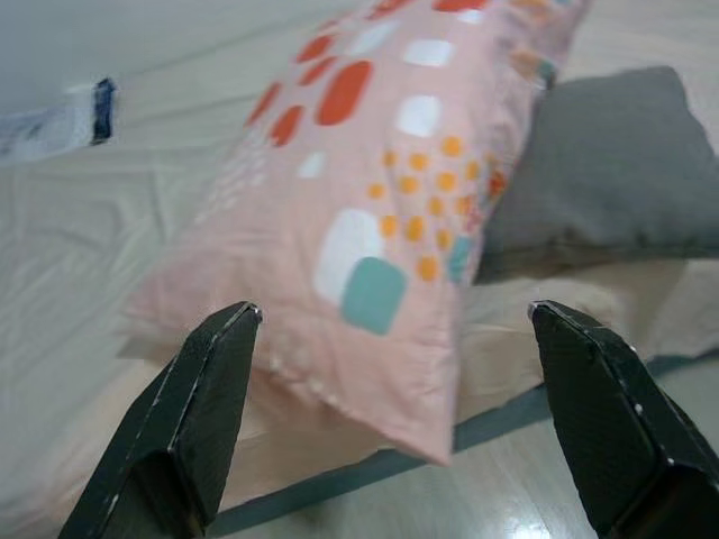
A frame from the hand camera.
From the camera's point of view, which is nearer: the spot at pixel <203, 381> or the spot at pixel <460, 204>? Answer: The spot at pixel <203, 381>.
The spot at pixel <469, 491> farther than the spot at pixel <411, 347> by? Answer: 47.8 centimetres.
the depth at the spot at pixel <51, 198>? Answer: 80.3 centimetres.
Farther one, the spot at pixel <49, 444> or the spot at pixel <112, 444>? Answer: The spot at pixel <49, 444>.
Give the 3D distance separating the spot at pixel <203, 381> and the spot at pixel <460, 204>. Answer: 27.5 centimetres.
